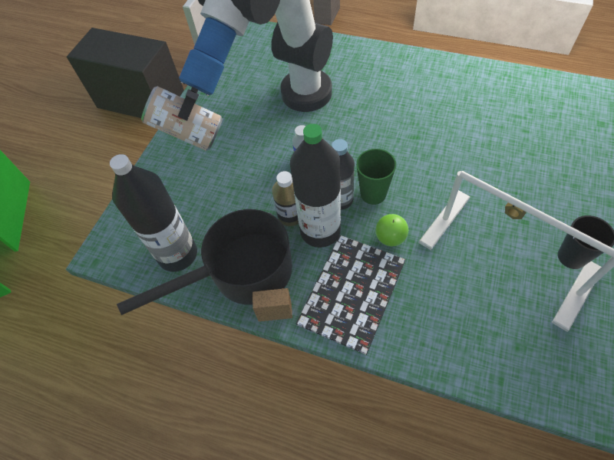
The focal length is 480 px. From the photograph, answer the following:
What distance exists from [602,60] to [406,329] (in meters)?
2.12

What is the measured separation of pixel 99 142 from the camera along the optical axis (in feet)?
7.34

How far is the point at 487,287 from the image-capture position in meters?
0.94

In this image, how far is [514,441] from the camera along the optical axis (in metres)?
1.48

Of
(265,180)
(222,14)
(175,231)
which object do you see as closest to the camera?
(222,14)

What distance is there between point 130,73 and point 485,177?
5.231ft

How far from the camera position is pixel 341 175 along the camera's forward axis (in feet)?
3.12

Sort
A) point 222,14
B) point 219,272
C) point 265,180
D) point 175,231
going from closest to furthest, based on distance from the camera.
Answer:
point 222,14
point 175,231
point 219,272
point 265,180

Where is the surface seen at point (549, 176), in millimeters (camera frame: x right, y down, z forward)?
(543, -119, 1067)

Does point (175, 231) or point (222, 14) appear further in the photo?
point (175, 231)

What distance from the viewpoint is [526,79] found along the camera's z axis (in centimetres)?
122.6

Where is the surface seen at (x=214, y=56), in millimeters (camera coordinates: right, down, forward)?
(-151, -285, 782)

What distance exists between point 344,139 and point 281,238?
326mm

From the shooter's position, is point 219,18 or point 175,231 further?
point 175,231

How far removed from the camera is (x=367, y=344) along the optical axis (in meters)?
0.89

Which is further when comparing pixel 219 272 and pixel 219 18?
pixel 219 272

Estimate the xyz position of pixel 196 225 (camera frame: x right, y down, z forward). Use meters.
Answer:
(-0.247, -0.011, 1.062)

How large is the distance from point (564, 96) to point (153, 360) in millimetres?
1505

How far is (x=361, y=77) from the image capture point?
4.160 ft

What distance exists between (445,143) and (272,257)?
0.50 metres

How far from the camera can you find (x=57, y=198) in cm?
208.4

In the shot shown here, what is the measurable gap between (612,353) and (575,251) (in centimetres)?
20.5

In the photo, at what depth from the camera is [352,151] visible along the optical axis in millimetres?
1141
